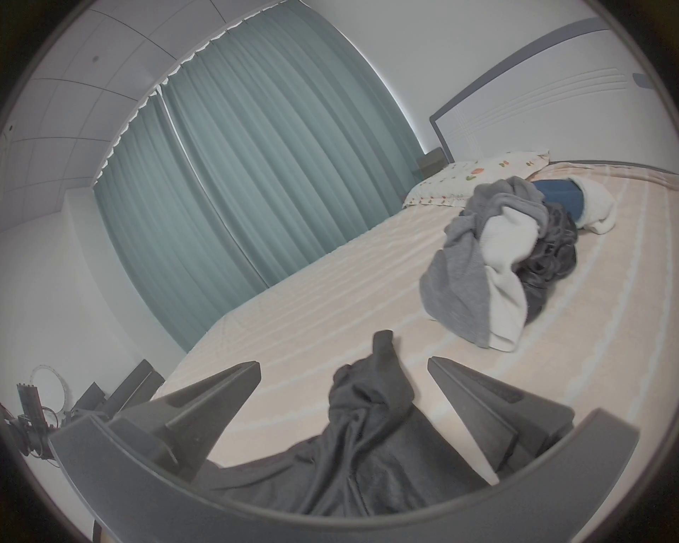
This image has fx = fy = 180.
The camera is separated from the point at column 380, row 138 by 122.8 centimetres.
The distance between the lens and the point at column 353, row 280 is 55.6 centimetres.
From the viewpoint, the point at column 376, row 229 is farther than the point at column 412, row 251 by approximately 48.1 centimetres.
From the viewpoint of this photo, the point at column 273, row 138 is 117.4 centimetres away.
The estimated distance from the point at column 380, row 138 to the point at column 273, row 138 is 82.9 centimetres.
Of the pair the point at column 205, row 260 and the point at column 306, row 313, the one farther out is the point at column 205, row 260.
